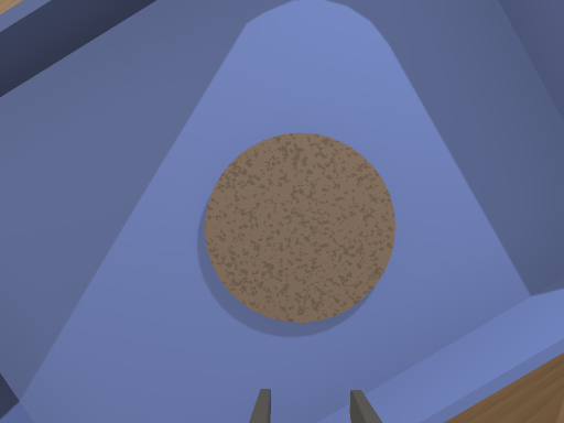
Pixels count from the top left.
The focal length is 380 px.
From the lens, the point at 145,119 is about 0.178 m away.
The point at 105,131 lies at roughly 0.178 m from the camera.
In camera coordinates, the point at 533,9 has a depth of 0.163 m.
The range from the camera to the point at 561,169 is 0.183 m.
The depth at the coaster at 300,227 is 0.178 m.
From the lens, the tray at 154,156 is about 0.179 m away.
The distance from the coaster at 300,227 to the tray at 154,156 is 0.075 m.
